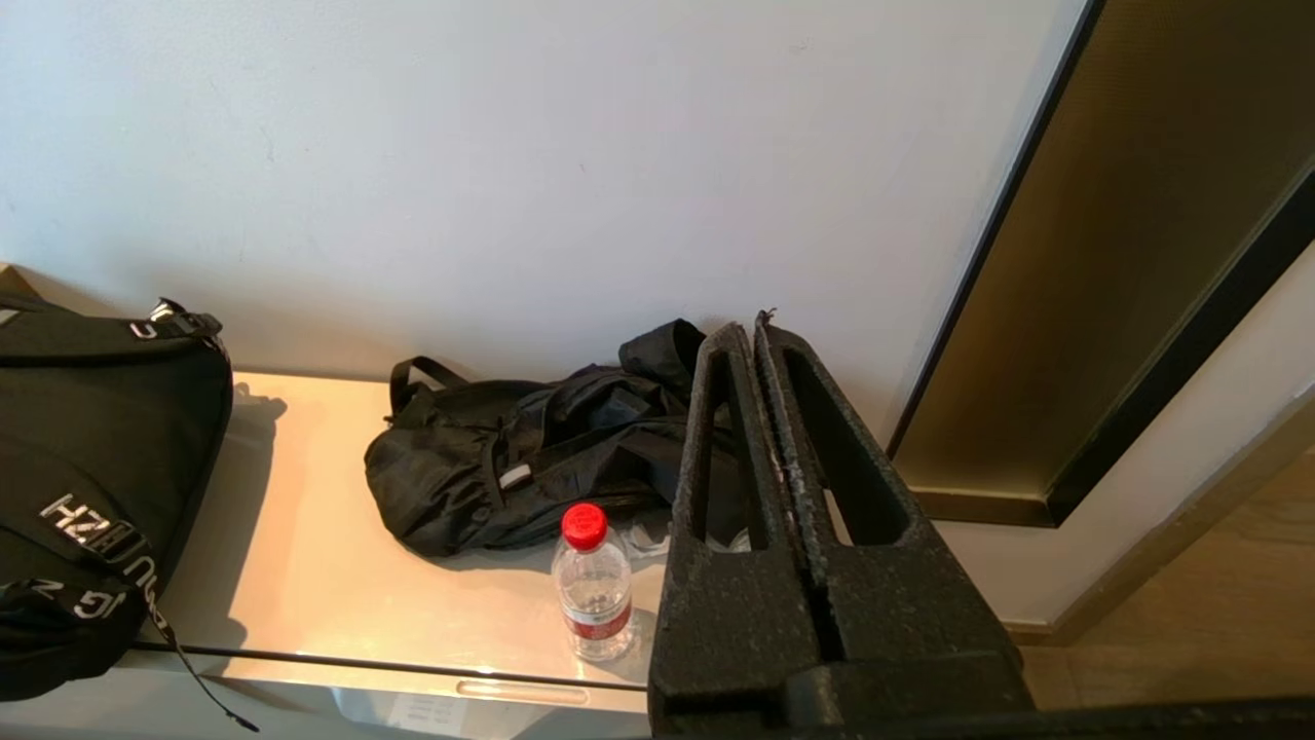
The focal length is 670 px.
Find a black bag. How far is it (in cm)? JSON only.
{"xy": [116, 386], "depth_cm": 61.2}
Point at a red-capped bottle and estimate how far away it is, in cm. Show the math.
Position in the image: (591, 566)
Edge pixels: (558, 590), (630, 572)
Size in the image = √((630 - 558)² + (590 - 572)²) = 74 px
Physical size ≈ 5.7 cm
Depth = focal length · physical size / size in the image = 670 · 5.7 / 74 = 51.6 cm
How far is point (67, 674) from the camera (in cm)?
51.4
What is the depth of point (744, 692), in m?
0.068
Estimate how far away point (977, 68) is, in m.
0.511
